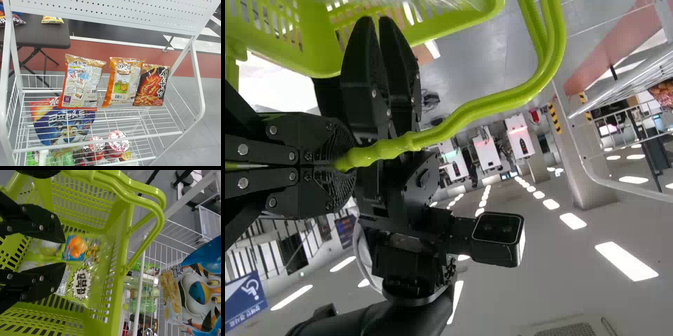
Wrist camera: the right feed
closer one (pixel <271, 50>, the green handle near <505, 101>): the green handle near <505, 101>
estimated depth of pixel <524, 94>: 16 cm
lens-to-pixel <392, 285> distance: 31 cm
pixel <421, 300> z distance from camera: 30 cm
